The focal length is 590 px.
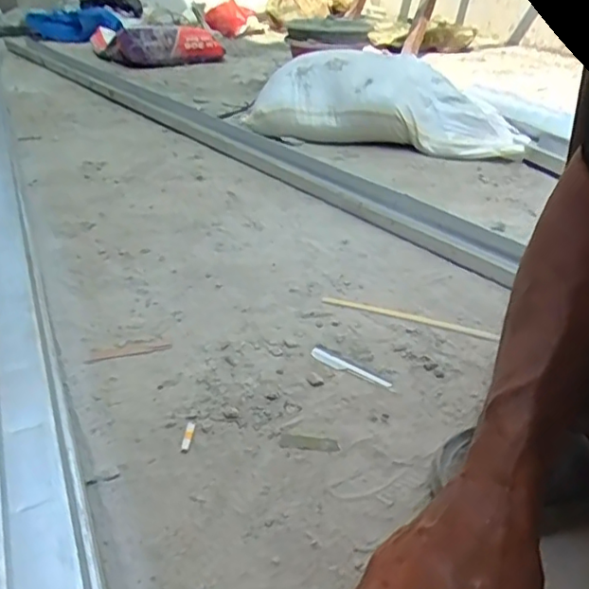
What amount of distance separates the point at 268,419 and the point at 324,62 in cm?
112.5

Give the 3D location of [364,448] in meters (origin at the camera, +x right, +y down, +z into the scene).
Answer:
(0.070, 0.155, 0.597)

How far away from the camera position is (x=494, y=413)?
0.995 feet

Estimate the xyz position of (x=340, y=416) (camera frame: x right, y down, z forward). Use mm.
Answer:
(49, 130, 631)

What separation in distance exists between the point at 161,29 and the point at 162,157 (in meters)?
1.129

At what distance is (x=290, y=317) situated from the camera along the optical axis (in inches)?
31.22

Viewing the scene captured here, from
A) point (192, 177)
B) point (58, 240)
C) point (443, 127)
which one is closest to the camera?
point (58, 240)

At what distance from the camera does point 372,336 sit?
758mm

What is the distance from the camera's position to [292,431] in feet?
2.001

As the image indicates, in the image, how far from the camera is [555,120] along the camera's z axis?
1.529 meters

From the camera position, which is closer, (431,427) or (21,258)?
(431,427)

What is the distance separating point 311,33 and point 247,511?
1538 mm

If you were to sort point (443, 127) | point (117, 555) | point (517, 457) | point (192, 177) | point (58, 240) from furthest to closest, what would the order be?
point (443, 127) → point (192, 177) → point (58, 240) → point (117, 555) → point (517, 457)

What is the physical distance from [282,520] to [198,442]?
0.402 feet

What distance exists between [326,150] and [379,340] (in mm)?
748

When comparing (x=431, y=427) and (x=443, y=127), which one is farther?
(x=443, y=127)

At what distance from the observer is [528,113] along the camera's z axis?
5.194 ft

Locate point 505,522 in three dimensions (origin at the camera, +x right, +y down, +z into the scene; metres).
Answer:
(0.097, 0.105, 0.272)

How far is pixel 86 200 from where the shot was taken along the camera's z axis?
3.629ft

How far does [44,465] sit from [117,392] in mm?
159

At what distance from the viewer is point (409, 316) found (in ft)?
2.642

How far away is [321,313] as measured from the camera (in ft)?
2.620
